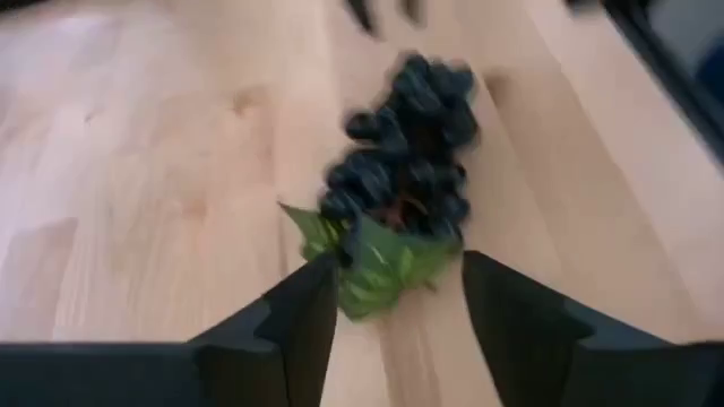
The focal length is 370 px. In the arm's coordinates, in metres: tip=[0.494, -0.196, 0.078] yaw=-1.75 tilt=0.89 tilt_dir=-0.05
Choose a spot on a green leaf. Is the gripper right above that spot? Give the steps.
Green leaf: pixel (379, 266)
Where the gripper would land: (411, 326)
Error right in the picture ~ -0.008 m
Error up in the picture ~ 0.012 m
Picture right, in the arm's axes = (cos(yaw), sin(yaw)) = (cos(-1.75), sin(-1.75)) = (-0.178, -0.984)
Picture up, in the arm's axes = (-sin(yaw), cos(yaw)) = (0.984, -0.178)
Move = error right * picture right + error up * picture up = -0.008 * (-0.178, -0.984) + 0.012 * (0.984, -0.178) = (0.013, 0.006) m
Target = tip + move = (0.494, -0.196) + (0.013, 0.006) = (0.507, -0.190) m
Length of the move = sqrt(0.013**2 + 0.006**2) = 0.014 m
Lined up (within 0.02 m)? 0.014 < 0.02, so yes
